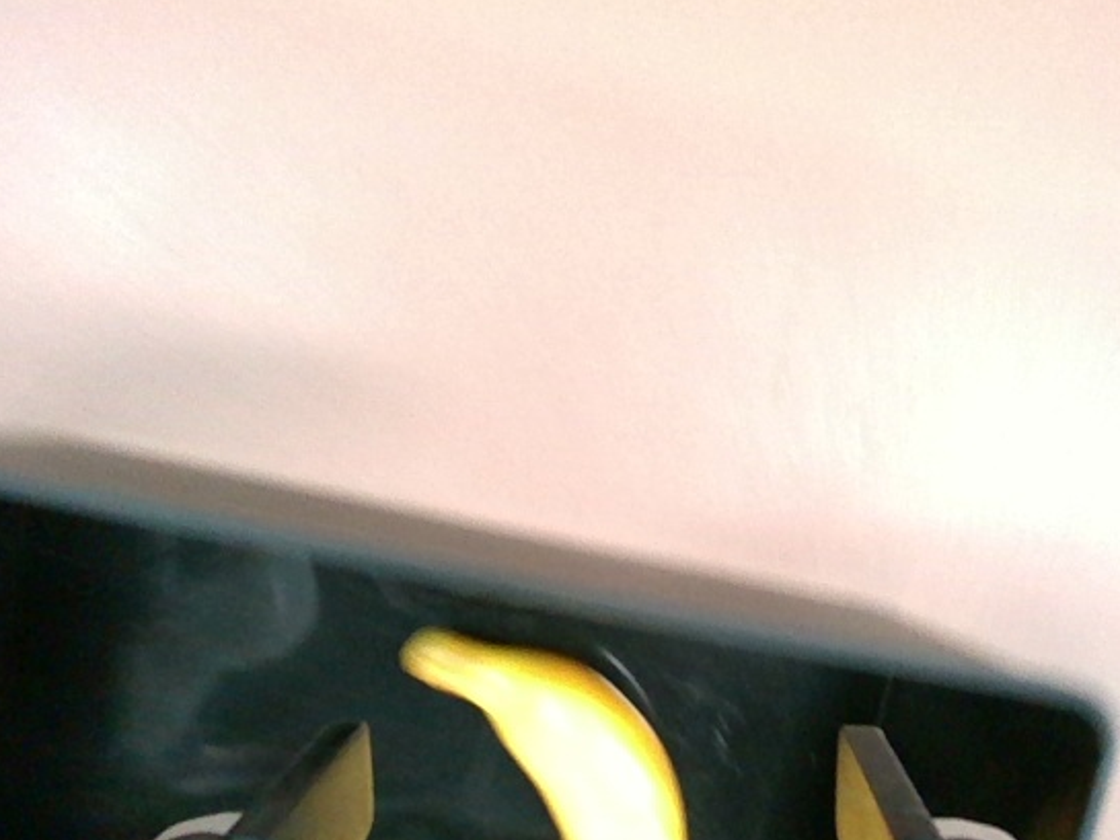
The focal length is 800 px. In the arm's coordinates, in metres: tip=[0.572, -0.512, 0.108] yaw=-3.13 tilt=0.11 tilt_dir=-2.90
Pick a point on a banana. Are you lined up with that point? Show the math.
Banana: at (590, 752)
Where the gripper would land: (589, 632)
Error right in the picture ≈ -0.001 m
Error up in the picture ≈ -0.031 m
Picture right, in the arm's axes = (cos(yaw), sin(yaw)) = (cos(-3.13), sin(-3.13)) = (-1.000, -0.012)
Picture up, in the arm's axes = (-sin(yaw), cos(yaw)) = (0.012, -1.000)
Move = error right * picture right + error up * picture up = -0.001 * (-1.000, -0.012) + (-0.031) * (0.012, -1.000) = (0.001, 0.031) m
Goal = tip + move = (0.572, -0.512) + (0.001, 0.031) = (0.573, -0.481) m
Distance to move = sqrt(0.001^2 + 0.031^2) = 0.031 m
Lined up (within 0.02 m)? 0.031 >= 0.02, so no
